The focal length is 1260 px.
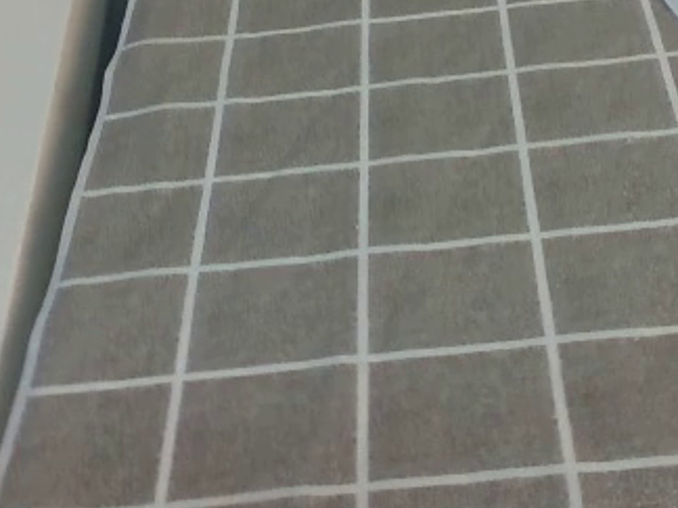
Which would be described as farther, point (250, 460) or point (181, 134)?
point (181, 134)

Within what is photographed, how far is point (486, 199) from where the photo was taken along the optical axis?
38.2cm

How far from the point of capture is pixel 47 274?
15.75 inches

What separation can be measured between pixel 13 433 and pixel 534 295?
0.144 meters

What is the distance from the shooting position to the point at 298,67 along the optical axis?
17.76 inches

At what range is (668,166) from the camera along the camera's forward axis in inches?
14.94

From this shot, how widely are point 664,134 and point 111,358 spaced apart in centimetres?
18.1

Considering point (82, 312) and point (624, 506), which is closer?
point (624, 506)

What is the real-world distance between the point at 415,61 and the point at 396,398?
6.06 inches

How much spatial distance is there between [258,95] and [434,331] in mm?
135

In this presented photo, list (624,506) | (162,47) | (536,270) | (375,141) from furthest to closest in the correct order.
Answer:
(162,47)
(375,141)
(536,270)
(624,506)

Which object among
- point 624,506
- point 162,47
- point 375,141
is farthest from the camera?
point 162,47

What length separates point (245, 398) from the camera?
33.9 cm

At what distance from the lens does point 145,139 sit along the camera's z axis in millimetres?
433

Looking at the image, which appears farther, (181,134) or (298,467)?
(181,134)

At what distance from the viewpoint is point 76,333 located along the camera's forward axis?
14.47 inches

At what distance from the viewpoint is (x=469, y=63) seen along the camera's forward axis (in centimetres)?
43.6

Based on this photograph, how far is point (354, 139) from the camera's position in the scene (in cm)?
41.5

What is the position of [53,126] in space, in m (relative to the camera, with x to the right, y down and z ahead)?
(-0.101, -0.046, 0.453)

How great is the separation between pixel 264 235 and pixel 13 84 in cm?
14.1

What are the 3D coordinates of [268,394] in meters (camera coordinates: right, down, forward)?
(-0.018, 0.037, 0.339)

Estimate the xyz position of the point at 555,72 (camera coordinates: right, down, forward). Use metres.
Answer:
(0.074, -0.062, 0.425)
